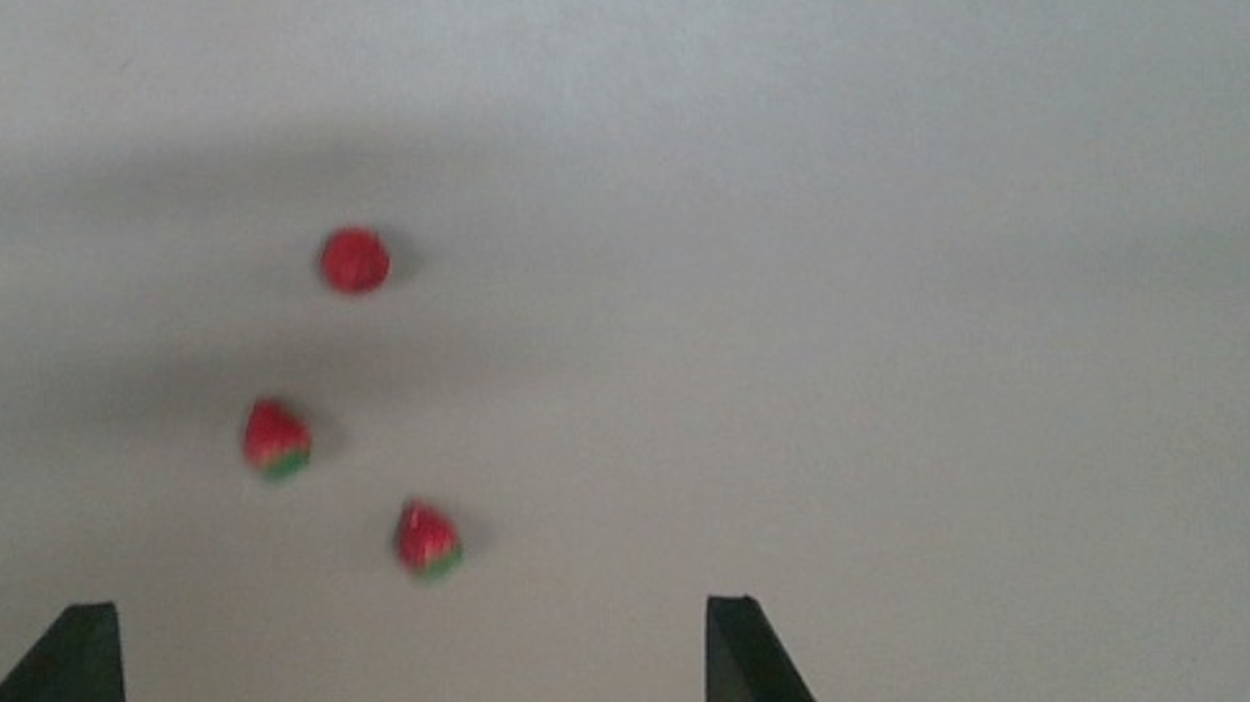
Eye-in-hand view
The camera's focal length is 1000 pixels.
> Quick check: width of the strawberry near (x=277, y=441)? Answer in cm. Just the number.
3.4
